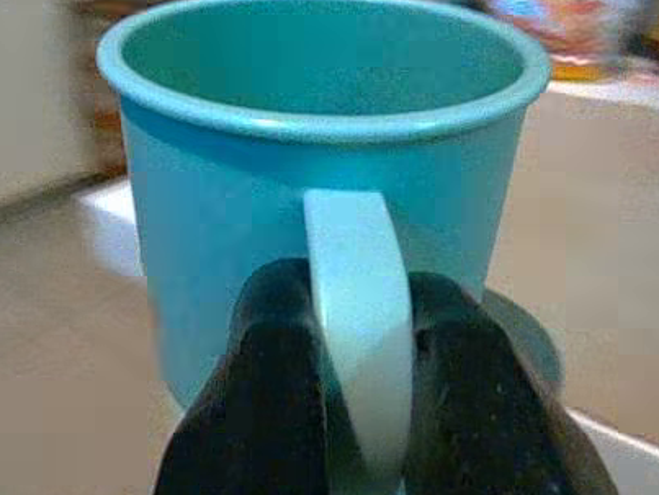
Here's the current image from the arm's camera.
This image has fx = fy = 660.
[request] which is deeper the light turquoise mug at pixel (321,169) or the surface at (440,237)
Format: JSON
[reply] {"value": "surface at (440,237)"}
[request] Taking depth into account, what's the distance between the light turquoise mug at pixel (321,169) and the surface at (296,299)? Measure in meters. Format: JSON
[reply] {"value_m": 0.025}
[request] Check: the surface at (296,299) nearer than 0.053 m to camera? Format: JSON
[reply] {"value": false}
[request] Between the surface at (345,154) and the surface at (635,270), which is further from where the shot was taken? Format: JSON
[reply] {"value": "surface at (635,270)"}
